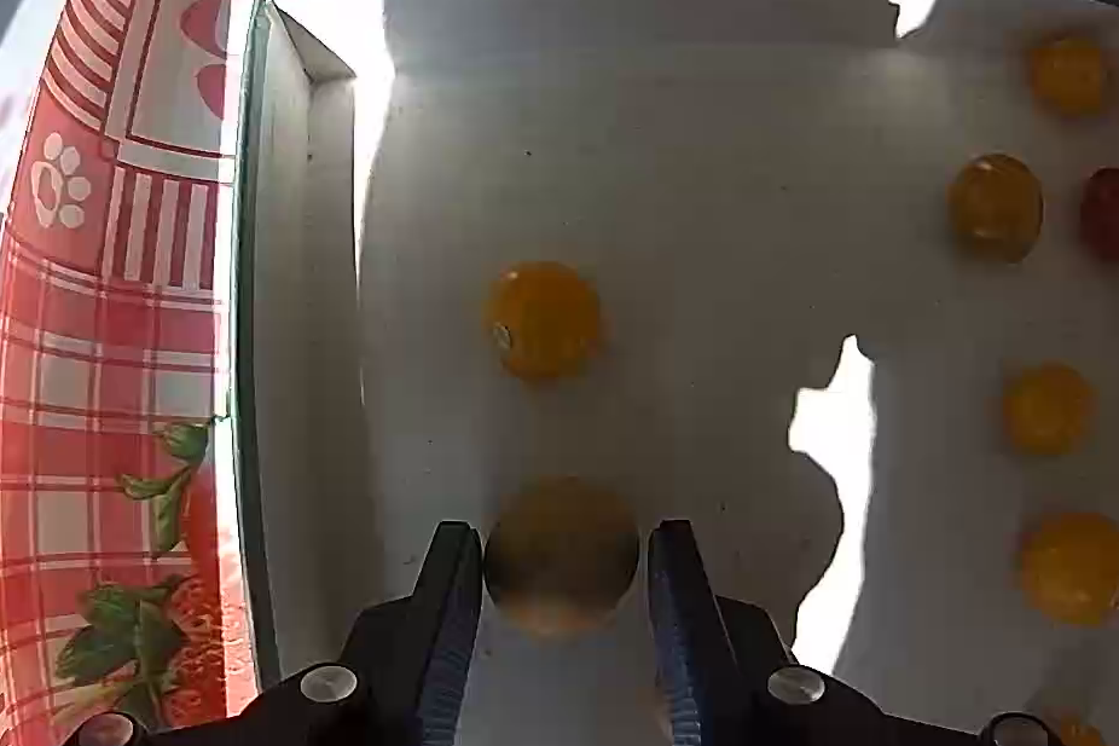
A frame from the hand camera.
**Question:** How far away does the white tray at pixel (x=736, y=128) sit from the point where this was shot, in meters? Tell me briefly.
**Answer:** Approximately 0.155 meters.

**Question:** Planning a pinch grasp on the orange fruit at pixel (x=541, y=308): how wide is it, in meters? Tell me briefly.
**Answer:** It measures about 0.021 meters.

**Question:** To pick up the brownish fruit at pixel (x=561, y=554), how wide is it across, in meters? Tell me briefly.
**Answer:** Somewhere near 0.024 meters.

